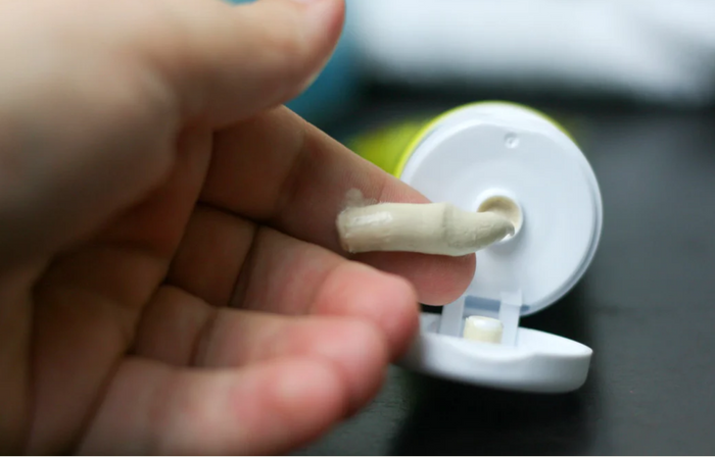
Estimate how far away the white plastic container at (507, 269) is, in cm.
21.2
